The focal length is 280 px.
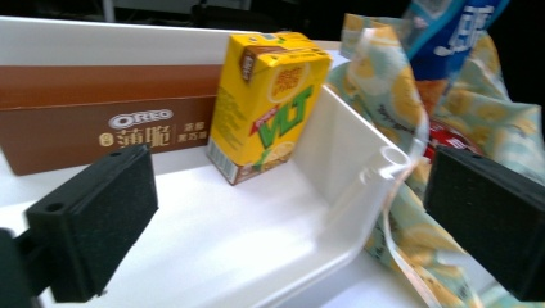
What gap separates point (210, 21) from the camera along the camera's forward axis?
1.085 meters

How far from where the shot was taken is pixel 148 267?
0.164 meters

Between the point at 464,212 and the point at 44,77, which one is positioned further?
the point at 44,77

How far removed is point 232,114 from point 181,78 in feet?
0.202

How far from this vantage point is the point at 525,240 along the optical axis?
6.2cm

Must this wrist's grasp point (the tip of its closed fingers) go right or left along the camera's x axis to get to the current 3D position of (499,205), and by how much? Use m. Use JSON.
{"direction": "right", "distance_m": 0.046}

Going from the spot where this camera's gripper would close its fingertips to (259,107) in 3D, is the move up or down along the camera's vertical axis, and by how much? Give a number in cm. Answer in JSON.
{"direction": "up", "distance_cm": 3.2}

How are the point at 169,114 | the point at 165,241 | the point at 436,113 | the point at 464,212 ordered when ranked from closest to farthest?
the point at 464,212, the point at 165,241, the point at 169,114, the point at 436,113

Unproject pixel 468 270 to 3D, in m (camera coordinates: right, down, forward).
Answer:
(0.153, 0.091, 0.216)

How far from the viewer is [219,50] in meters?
0.258

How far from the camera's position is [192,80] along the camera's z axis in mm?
226

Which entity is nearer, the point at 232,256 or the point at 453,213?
the point at 453,213

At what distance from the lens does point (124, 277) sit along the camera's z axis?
156 mm

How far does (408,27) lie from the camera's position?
8.50 inches

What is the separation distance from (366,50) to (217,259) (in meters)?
0.176

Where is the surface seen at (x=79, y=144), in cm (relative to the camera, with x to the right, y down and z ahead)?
(-13.1, -0.7, 18.7)

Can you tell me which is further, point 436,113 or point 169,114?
point 436,113

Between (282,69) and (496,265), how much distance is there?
0.137 m

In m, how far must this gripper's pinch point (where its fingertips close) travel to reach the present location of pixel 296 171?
0.144

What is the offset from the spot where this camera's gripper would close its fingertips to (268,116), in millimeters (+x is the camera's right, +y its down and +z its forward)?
(-13, -28, 81)

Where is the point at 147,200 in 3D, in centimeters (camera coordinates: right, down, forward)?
(-3.8, 1.4, 8.5)

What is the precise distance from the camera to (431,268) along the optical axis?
0.657 ft

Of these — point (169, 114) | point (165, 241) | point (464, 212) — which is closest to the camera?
point (464, 212)

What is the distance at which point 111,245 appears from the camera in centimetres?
6.8

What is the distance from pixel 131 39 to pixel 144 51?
0.042 ft

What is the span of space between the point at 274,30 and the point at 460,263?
1.184 metres

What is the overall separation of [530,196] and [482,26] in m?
0.273
